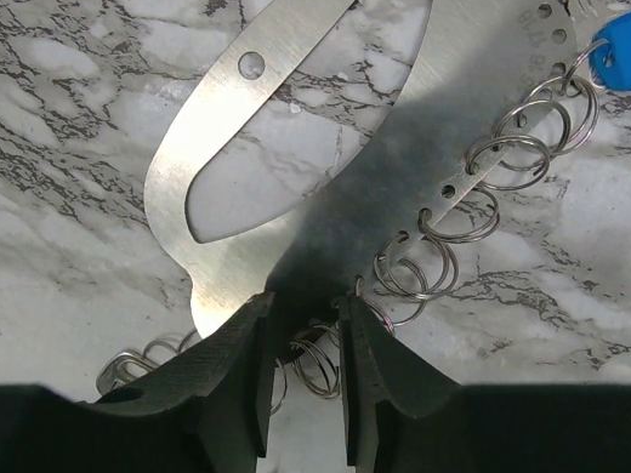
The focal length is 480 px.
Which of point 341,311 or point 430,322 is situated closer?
point 341,311

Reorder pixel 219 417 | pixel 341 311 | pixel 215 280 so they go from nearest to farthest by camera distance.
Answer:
pixel 219 417
pixel 341 311
pixel 215 280

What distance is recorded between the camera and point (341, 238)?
154 mm

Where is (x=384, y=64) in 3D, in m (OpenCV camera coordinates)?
(0.021, -0.053, 0.146)

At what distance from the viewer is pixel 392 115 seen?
0.487ft

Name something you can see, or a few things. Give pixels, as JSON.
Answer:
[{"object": "keyring", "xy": [483, 70]}]

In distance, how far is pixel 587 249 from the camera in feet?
0.508

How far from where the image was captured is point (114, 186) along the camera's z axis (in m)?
0.155

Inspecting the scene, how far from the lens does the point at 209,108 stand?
15.0 centimetres

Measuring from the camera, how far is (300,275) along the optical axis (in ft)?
0.515

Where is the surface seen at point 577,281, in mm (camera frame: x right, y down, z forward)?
(88, 15, 157)

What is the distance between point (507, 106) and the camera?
14.7 centimetres

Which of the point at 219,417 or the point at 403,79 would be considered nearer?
the point at 219,417

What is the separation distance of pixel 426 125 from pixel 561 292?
0.073 meters

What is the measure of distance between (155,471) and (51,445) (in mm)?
19

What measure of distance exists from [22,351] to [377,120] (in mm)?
145

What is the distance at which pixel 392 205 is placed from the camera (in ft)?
0.499

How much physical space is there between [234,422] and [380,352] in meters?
0.031
